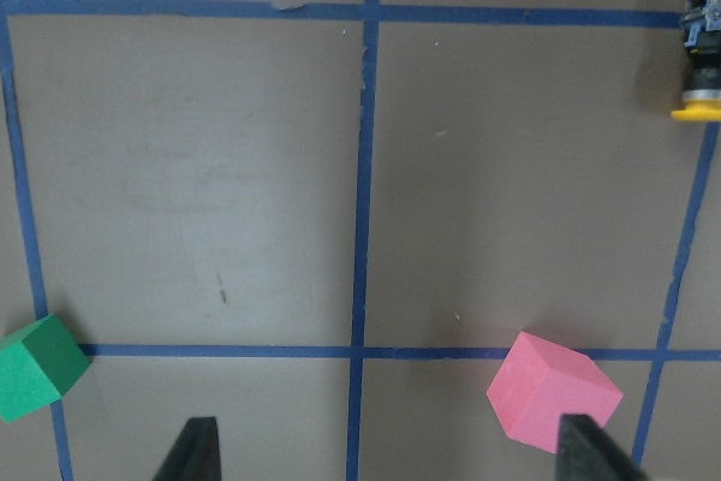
1. Distance between end-effector fingertips and the green cube @ column 30, row 369 in centimetres? Tell me briefly.
Around 32.0 centimeters, I'd say.
2. Camera view: the pink cube @ column 546, row 379 left or right of the gripper? Answer in a sentence.
I'd say right.
3. Teleop check — nudging the hand 10 centimeters forward, would it still be short of the pink cube @ column 546, row 379? Return a boolean.
True
